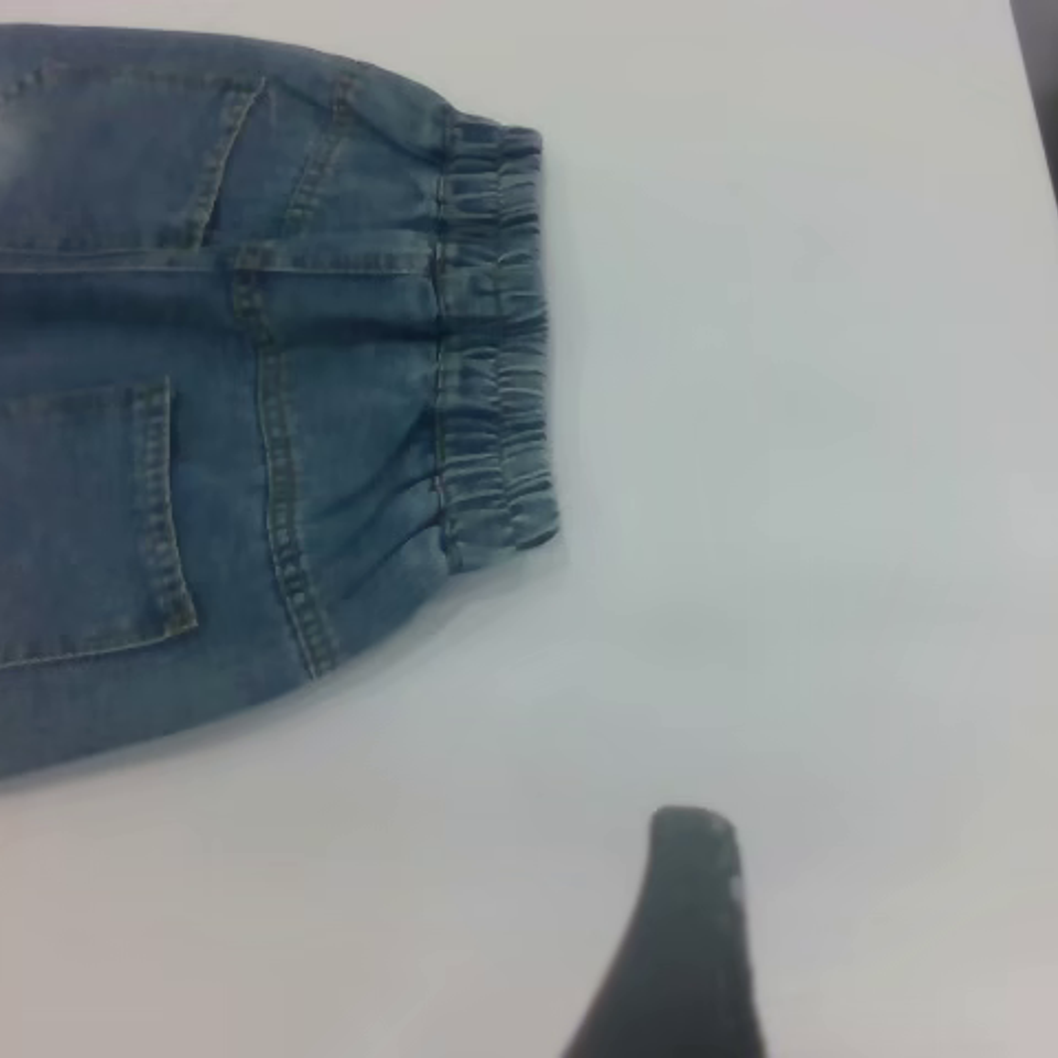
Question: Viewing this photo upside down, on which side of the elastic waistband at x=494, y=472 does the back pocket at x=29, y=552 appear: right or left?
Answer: right

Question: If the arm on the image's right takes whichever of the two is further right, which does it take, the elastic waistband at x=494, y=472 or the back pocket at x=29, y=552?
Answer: the elastic waistband

